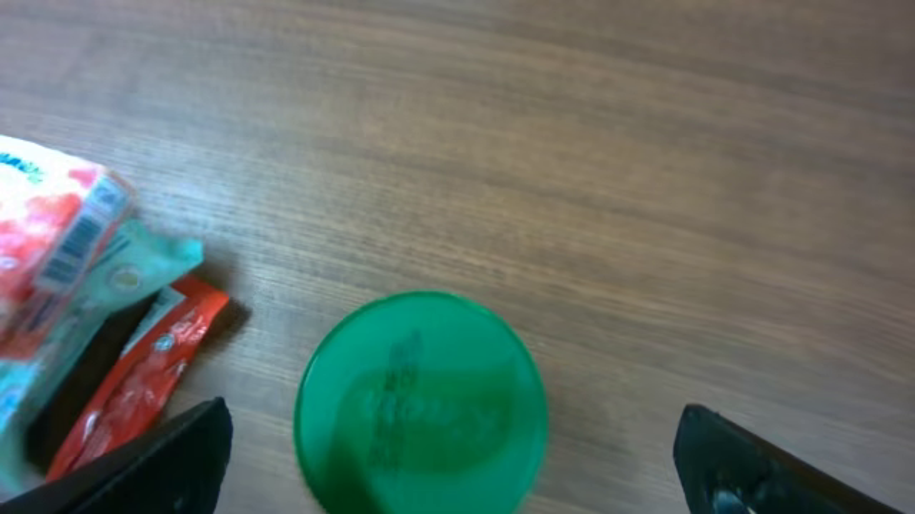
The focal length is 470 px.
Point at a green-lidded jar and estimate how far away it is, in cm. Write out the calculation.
Pixel: (421, 430)
Edge pixels: (296, 402), (545, 402)
Apparent size = 545 - 296 = 249 px
Physical size ≈ 6.5 cm
Distance from the camera = focal length * physical size / apparent size = 470 * 6.5 / 249 = 12.3 cm
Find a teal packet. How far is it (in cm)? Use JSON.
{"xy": [145, 261], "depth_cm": 19.3}
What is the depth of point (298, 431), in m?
0.119
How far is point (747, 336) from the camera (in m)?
0.210
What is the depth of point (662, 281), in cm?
21.9
